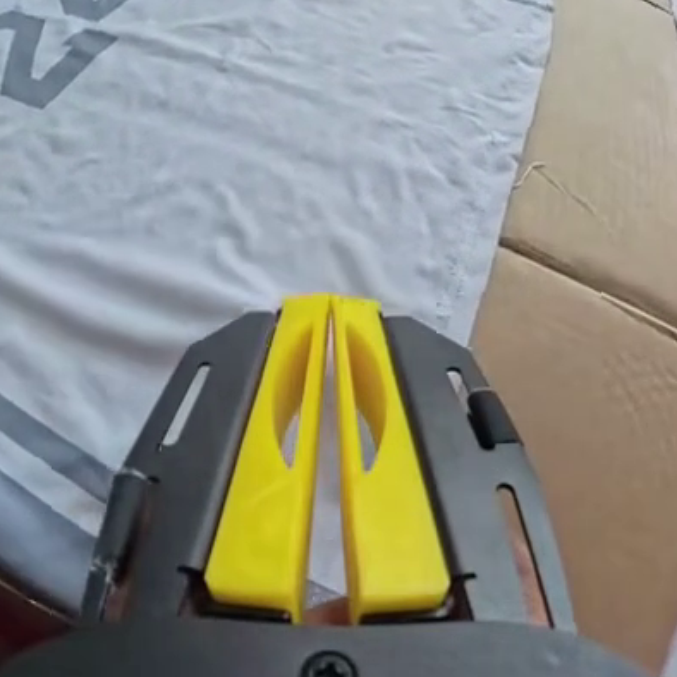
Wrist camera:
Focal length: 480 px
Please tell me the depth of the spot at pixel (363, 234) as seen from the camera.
30.7 centimetres

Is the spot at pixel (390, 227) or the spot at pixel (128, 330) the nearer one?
the spot at pixel (128, 330)

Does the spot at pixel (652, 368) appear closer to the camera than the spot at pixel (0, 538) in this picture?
no

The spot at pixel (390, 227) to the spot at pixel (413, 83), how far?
15.3 centimetres

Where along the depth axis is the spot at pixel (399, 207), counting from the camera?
31.8 centimetres

